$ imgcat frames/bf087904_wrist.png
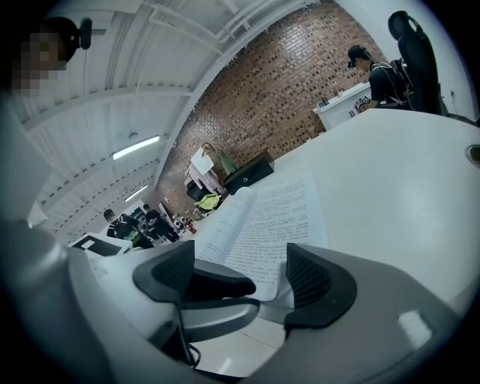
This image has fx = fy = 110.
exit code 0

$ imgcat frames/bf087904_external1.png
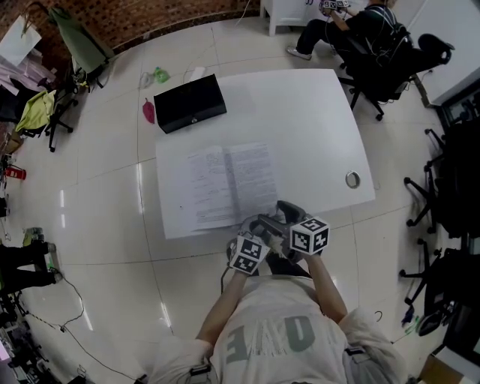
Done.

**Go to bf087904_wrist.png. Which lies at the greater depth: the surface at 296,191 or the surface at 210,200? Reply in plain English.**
The surface at 210,200 lies farther out.

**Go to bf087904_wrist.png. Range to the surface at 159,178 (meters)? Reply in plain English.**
About 4.50 metres from the camera.

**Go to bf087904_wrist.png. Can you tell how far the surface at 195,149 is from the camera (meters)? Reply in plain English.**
I'd say 2.77 metres.

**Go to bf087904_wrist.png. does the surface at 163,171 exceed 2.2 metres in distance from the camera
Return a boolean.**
True

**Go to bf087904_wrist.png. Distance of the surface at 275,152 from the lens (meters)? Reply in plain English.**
I'd say 2.07 metres.

